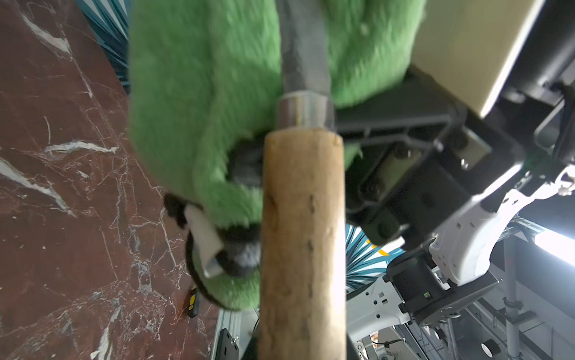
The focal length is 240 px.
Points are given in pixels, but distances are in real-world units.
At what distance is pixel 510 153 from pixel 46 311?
34.4 centimetres

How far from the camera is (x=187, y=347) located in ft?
1.25

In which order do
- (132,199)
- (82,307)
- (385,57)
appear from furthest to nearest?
(132,199) → (82,307) → (385,57)

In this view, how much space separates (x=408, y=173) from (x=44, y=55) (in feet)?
1.51

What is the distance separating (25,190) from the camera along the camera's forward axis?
0.24 meters

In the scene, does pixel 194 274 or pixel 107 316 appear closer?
pixel 194 274

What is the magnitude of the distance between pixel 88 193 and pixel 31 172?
2.49 inches

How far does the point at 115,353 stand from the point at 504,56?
1.269ft

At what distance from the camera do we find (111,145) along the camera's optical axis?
1.298 ft

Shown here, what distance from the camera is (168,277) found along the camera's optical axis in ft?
1.32

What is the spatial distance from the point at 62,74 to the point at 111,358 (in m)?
0.35

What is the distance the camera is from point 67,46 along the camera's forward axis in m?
0.38

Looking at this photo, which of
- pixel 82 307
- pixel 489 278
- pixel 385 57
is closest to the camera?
pixel 385 57

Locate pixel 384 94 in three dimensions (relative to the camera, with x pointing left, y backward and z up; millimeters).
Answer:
(-33, -83, 27)

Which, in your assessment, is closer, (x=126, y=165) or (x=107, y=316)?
(x=107, y=316)

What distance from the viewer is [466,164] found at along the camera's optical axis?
9.5 cm

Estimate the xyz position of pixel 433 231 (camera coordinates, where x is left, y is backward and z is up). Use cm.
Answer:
(-6.4, -10.2, -2.1)

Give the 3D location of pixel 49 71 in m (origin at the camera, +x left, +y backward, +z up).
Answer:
(0.307, -0.333, 0.130)

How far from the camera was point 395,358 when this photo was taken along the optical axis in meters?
0.07

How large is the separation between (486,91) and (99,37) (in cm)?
68.2

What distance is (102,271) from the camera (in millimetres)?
289

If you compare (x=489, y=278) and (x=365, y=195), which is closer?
(x=365, y=195)

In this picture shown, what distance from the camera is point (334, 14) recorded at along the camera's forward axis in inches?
2.69
